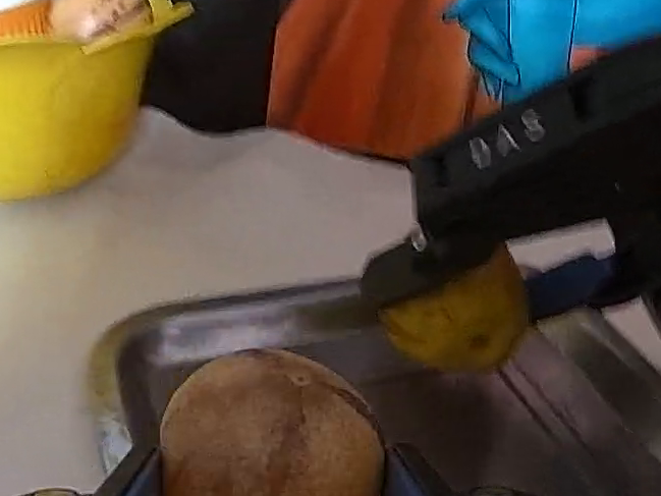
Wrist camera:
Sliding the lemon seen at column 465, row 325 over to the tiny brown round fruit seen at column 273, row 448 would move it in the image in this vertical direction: down.
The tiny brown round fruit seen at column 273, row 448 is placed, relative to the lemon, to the left in this shot.
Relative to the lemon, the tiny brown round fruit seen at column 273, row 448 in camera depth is closer.
